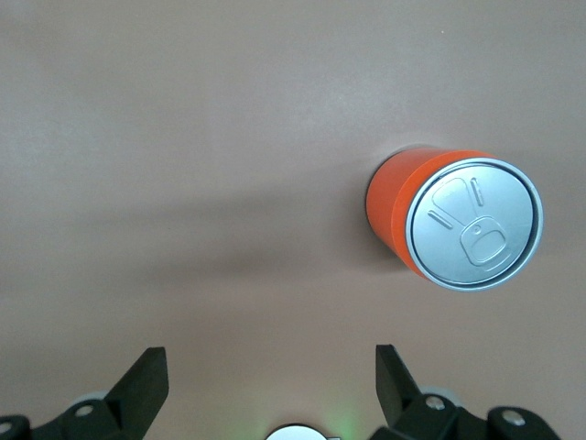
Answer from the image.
Q: How far does the camera sit from the surface at (208,40)?
A: 22.2 inches
Q: Along the viewing direction, how far away is the can?
A: 16.6 inches
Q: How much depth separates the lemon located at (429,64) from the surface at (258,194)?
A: I can't spot any lemon.
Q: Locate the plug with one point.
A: No plug in view, so I can't say.
Q: What's the z-distance of the surface at (58,145) from the camera?
A: 23.6 inches
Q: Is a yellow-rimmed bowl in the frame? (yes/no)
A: no
